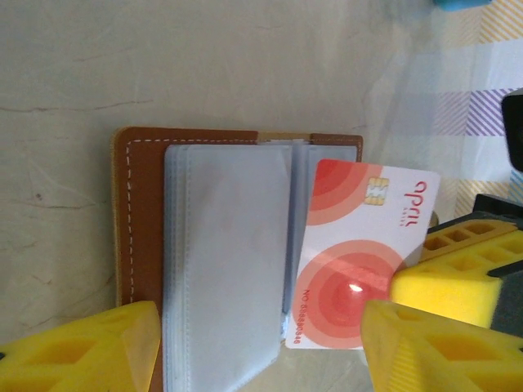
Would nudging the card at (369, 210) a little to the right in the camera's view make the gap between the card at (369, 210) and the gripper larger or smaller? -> larger
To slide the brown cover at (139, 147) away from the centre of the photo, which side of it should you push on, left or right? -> right
